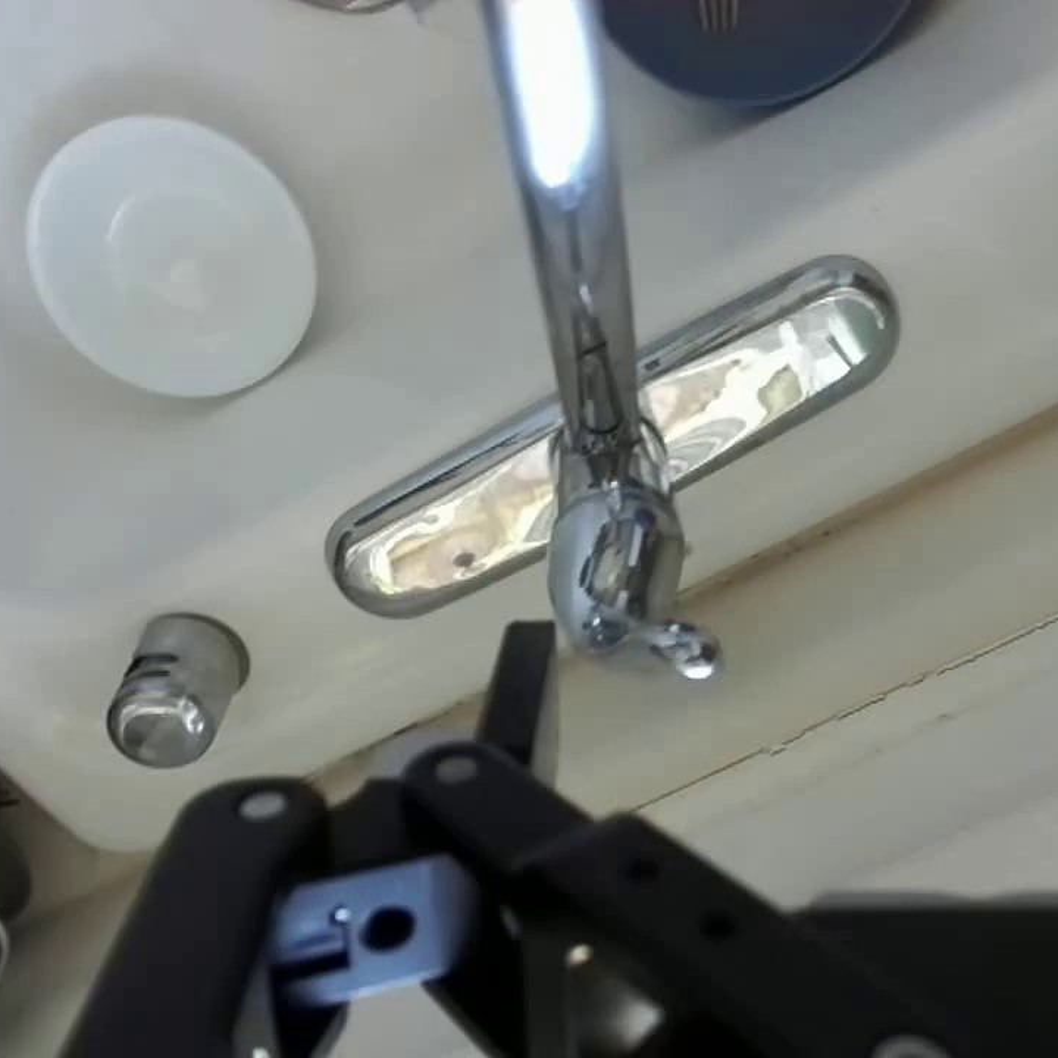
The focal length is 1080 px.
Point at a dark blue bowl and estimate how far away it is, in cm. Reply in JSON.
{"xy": [748, 53], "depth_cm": 50.5}
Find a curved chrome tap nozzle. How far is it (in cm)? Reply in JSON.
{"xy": [617, 541], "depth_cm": 34.6}
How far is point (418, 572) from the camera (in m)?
0.451
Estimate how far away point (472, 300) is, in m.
0.534
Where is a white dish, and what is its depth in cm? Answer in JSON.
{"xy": [166, 229], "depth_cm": 53.5}
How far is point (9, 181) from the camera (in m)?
0.536
